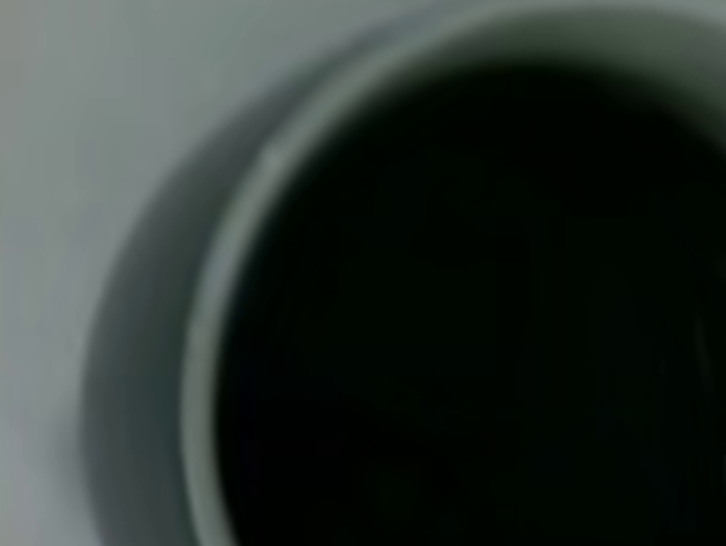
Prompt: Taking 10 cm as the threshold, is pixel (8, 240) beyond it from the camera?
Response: Yes.

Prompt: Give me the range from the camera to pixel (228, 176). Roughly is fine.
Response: About 23 cm.

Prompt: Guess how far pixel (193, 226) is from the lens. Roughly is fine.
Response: About 23 cm.

